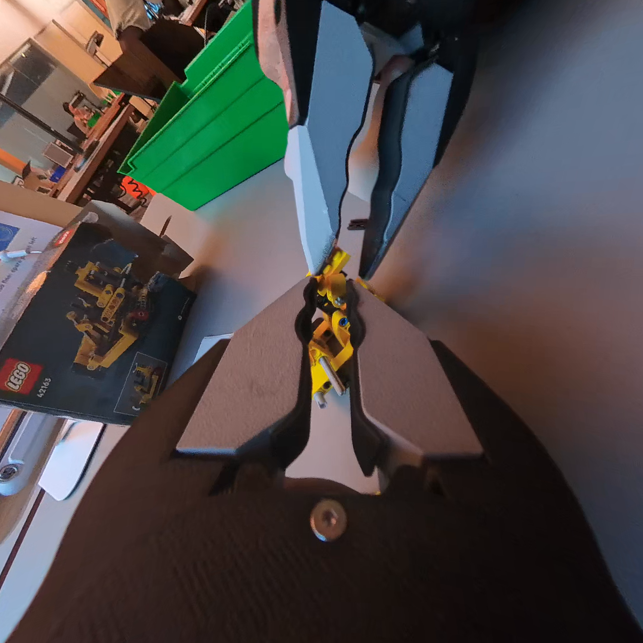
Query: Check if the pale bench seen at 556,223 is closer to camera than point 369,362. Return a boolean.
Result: false
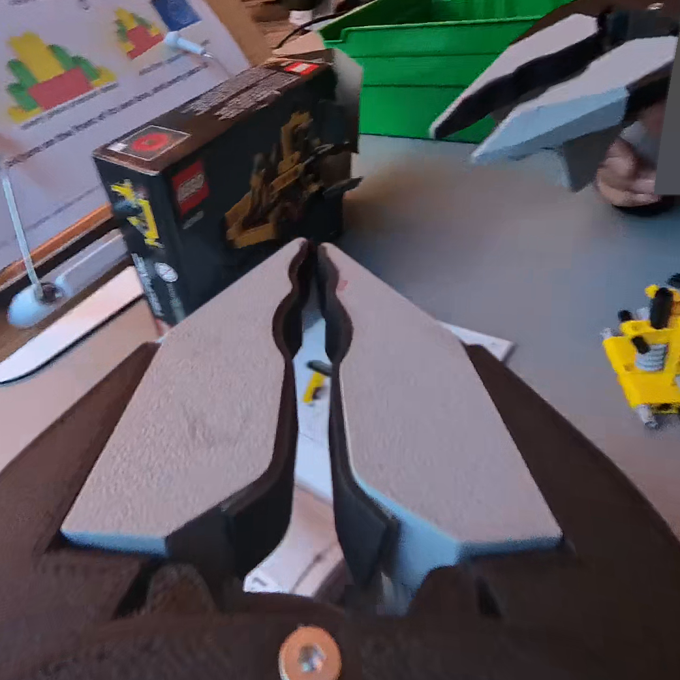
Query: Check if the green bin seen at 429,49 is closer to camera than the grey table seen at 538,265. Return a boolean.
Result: false
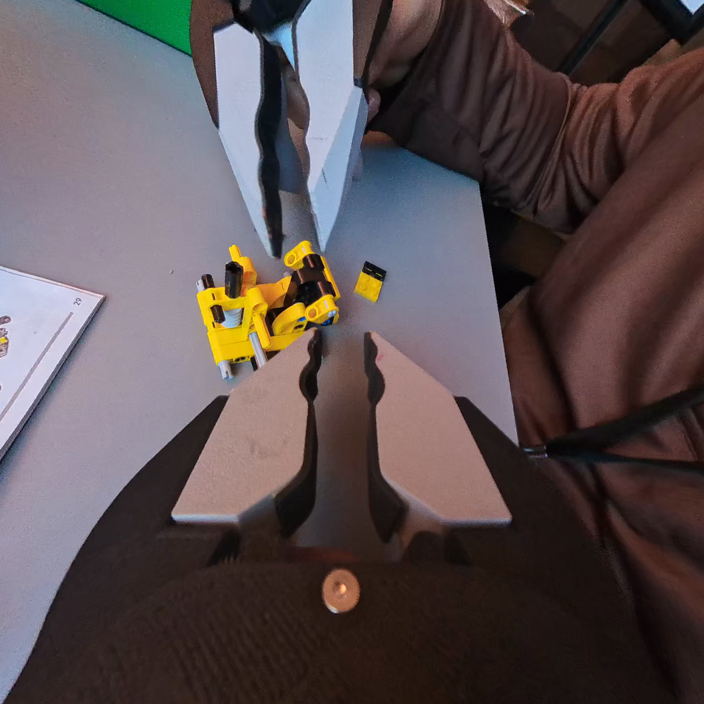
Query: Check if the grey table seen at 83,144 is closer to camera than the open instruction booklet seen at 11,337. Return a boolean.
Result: false
